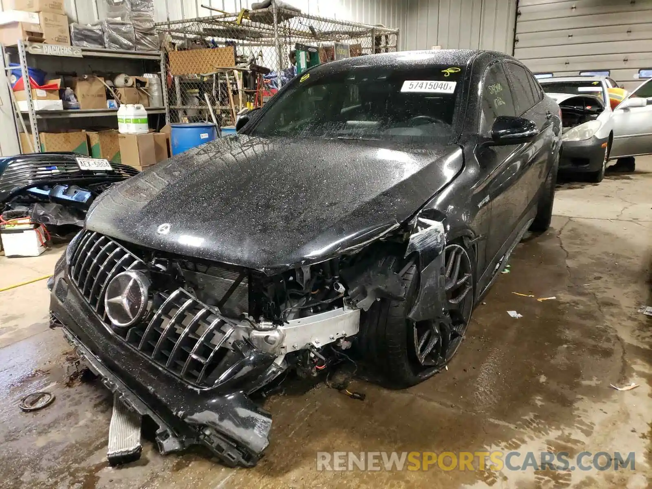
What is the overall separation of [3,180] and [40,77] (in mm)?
2264

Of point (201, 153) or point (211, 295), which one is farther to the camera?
point (201, 153)

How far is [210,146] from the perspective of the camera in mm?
2703

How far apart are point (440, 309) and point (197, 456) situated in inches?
45.7

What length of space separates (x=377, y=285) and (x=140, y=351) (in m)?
0.94

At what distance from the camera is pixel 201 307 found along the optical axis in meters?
1.71

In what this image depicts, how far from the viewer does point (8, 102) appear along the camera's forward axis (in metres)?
5.82

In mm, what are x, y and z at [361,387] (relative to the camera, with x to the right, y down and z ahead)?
(170, 690, 2242)

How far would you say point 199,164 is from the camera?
2359mm

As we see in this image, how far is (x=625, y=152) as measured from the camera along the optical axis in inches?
272

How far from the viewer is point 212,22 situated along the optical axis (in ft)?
21.3

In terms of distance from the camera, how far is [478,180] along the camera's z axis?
7.48 ft

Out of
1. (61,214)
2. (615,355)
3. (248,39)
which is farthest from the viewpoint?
(248,39)

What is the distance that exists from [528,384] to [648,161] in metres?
8.25

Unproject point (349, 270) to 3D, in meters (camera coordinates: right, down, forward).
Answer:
(0.10, 0.11, 1.87)

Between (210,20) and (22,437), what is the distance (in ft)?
19.6

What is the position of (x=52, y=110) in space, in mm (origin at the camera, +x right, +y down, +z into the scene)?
(-3357, -1650, 5719)

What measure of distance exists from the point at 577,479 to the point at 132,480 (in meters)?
1.64

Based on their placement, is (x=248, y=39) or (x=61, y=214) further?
(x=248, y=39)

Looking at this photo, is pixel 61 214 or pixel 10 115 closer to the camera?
pixel 61 214

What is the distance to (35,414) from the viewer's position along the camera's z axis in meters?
2.10

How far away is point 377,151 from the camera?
7.47 ft

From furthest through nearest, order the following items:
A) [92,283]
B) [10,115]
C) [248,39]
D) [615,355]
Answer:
1. [248,39]
2. [10,115]
3. [615,355]
4. [92,283]
